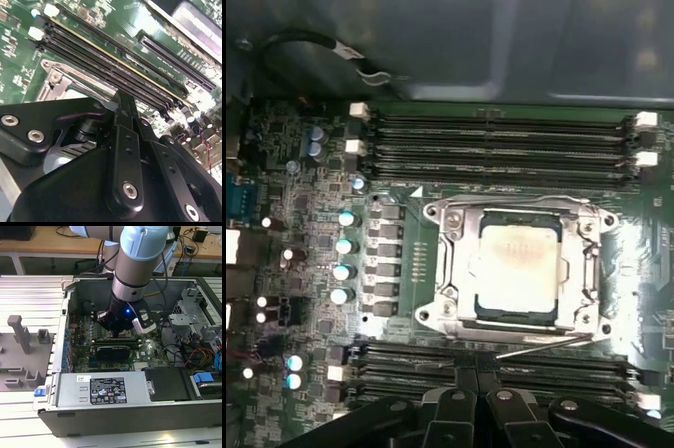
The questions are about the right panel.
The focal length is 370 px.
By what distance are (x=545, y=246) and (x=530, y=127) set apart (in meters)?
0.067

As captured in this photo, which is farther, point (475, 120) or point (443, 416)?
point (475, 120)

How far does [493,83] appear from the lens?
19.7cm

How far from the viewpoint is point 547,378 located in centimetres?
18.7

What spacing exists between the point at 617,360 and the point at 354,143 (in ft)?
0.581

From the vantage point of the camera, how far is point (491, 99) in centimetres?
20.9

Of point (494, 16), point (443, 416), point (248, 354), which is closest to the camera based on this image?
point (443, 416)

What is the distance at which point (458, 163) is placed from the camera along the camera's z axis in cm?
20.7

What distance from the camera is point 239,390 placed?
202mm

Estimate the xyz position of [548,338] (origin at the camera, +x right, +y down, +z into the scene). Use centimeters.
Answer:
(5.1, 5.9, 18.9)

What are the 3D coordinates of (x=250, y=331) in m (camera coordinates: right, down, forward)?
(-0.111, 0.060, 0.204)

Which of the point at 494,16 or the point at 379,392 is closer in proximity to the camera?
the point at 494,16

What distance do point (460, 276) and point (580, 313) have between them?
64 mm

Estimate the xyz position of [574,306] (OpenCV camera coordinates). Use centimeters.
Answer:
(6.4, 4.2, 18.7)

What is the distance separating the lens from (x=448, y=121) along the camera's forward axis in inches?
8.23

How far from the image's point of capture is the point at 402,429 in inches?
4.07

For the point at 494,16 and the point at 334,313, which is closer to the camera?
the point at 494,16

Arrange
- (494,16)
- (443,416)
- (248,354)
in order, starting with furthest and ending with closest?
1. (248,354)
2. (494,16)
3. (443,416)

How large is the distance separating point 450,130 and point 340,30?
2.96 inches

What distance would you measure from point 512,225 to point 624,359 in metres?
0.090

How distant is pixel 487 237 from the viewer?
0.194 m

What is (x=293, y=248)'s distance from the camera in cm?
20.2

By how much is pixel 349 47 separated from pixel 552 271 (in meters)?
0.146
